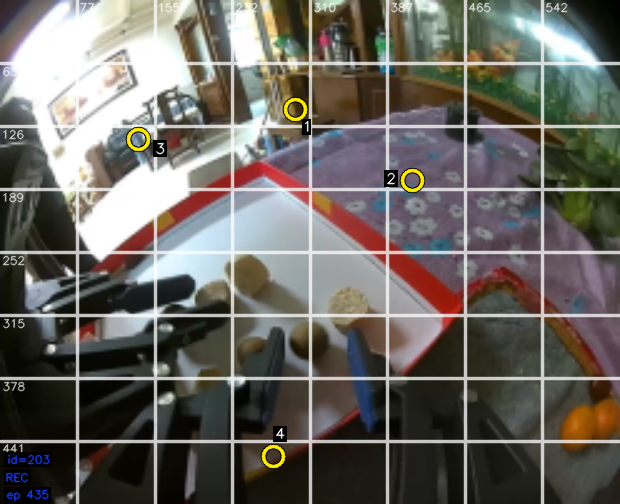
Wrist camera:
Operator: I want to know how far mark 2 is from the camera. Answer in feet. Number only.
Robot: 0.8
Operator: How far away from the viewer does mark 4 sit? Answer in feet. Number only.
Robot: 0.3
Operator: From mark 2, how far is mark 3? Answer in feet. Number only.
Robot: 11.2
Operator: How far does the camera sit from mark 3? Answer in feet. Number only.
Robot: 6.8
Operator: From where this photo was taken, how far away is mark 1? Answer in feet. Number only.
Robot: 5.4
